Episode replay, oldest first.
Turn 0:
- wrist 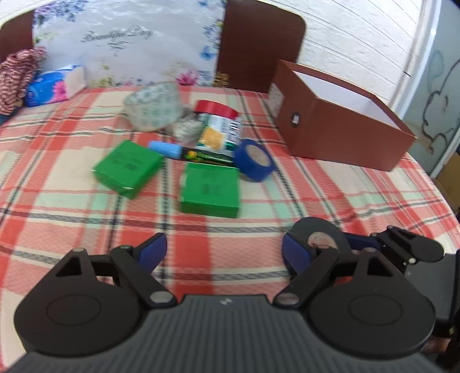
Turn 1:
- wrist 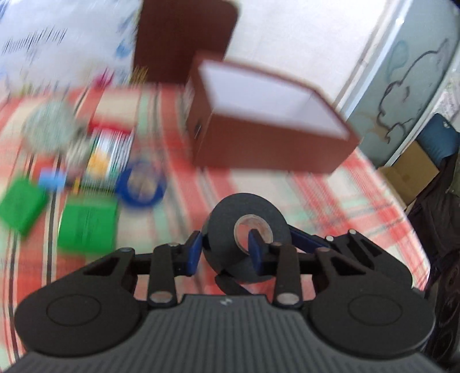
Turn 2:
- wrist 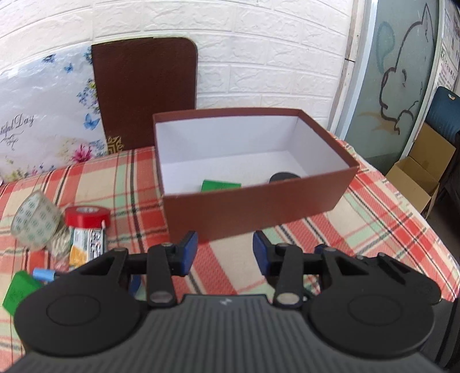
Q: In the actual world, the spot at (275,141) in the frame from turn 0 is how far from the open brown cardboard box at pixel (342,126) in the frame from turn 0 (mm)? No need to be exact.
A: 114
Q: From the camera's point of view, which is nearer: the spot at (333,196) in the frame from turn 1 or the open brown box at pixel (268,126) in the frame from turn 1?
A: open brown box at pixel (268,126) in the frame from turn 1
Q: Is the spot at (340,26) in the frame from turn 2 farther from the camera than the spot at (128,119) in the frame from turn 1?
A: yes
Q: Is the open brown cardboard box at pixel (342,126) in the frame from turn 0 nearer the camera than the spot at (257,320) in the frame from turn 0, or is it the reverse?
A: spot at (257,320) in the frame from turn 0
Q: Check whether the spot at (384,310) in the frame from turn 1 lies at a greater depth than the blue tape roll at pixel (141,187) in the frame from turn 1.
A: no
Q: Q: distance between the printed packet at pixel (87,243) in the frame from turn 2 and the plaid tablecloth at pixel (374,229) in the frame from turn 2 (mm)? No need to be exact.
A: 454
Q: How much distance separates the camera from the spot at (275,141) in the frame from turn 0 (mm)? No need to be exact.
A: 344
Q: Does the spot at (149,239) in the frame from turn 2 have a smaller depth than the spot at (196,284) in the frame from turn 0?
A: no
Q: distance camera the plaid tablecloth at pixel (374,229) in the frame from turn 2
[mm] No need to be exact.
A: 313
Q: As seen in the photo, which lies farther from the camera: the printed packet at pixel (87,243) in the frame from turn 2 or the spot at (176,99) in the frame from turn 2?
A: spot at (176,99) in the frame from turn 2
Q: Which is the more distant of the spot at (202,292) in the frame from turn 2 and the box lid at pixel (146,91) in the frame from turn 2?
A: box lid at pixel (146,91) in the frame from turn 2
